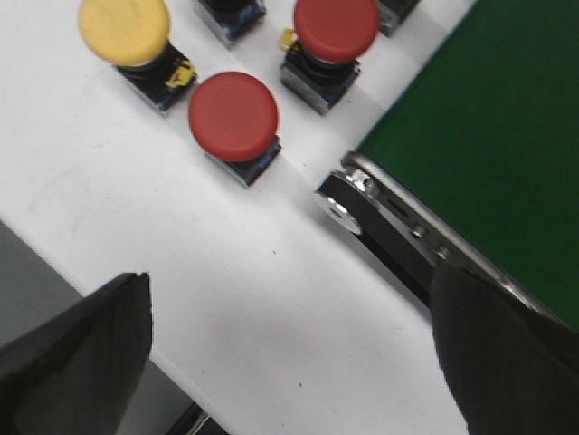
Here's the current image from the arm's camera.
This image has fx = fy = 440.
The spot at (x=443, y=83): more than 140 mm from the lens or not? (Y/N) Y
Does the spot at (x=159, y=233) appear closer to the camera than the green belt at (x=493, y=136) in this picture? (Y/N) N
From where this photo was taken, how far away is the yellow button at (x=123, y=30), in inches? The camera is 7.4 in from the yellow button at (x=123, y=30).
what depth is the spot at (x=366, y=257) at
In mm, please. Close to 257 mm.
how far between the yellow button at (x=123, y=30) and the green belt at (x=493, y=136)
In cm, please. Around 16.5 cm, point to point.
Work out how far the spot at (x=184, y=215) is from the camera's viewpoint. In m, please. Looks like 0.252 m.
